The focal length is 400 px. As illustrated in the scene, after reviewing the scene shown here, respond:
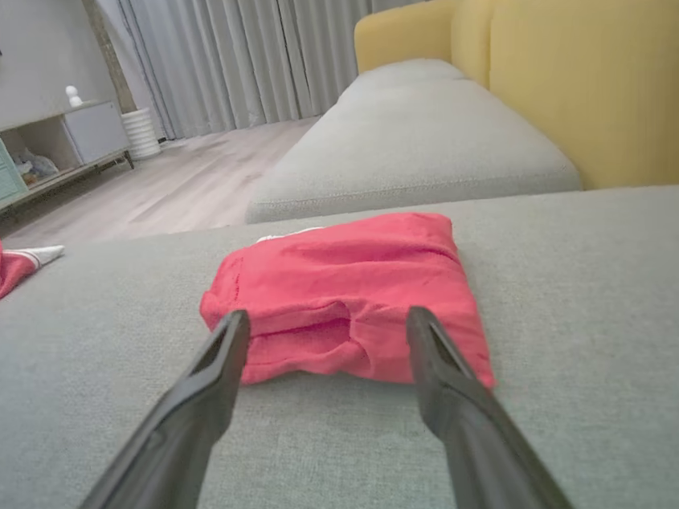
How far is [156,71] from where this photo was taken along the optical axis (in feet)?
12.18

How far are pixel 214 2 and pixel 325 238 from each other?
393.7 centimetres

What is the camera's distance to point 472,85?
51.48 inches

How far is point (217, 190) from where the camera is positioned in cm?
207.8

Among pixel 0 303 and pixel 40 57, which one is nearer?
pixel 0 303

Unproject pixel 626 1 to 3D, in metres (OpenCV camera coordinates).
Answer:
(0.381, -0.337, 0.551)

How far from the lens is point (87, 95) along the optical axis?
302.4 cm

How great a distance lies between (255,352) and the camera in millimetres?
209

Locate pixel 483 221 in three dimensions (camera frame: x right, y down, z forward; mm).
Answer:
(130, -29, 367)

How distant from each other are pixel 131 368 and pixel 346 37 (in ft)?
12.12

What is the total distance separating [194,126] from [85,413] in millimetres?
4101

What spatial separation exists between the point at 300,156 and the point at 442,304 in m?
0.68

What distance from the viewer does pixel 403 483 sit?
16.5cm

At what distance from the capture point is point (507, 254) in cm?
30.7

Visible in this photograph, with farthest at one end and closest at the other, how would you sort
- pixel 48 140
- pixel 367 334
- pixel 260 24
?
pixel 260 24 > pixel 48 140 > pixel 367 334

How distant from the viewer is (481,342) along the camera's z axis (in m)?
0.20

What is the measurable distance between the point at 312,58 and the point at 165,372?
12.227 ft

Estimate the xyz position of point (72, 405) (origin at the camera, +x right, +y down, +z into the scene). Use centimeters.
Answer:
(-16.9, 9.6, 23.4)

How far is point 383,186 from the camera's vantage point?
2.106ft

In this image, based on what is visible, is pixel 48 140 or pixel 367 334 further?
pixel 48 140

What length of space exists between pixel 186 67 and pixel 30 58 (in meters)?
1.33

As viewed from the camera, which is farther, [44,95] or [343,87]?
[343,87]

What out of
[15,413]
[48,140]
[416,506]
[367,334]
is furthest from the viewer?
[48,140]
